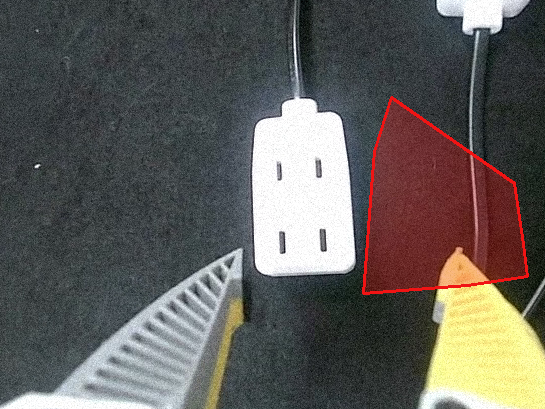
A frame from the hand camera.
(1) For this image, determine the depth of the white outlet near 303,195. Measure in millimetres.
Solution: 134 millimeters
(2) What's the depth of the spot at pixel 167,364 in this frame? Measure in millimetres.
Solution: 86 millimeters
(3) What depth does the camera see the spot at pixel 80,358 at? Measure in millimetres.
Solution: 156 millimeters
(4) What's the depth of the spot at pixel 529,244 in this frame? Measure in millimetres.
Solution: 142 millimeters
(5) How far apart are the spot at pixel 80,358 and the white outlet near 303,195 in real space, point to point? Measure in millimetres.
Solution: 93 millimeters
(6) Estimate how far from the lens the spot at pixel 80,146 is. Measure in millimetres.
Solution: 166 millimeters
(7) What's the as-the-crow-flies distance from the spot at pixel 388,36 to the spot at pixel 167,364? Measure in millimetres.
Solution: 126 millimeters
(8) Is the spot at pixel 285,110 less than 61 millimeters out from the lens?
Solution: No
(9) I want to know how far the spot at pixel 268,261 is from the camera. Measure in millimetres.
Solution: 133 millimeters
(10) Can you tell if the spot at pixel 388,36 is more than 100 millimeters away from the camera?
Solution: Yes
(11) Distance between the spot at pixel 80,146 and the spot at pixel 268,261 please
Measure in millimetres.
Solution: 84 millimeters
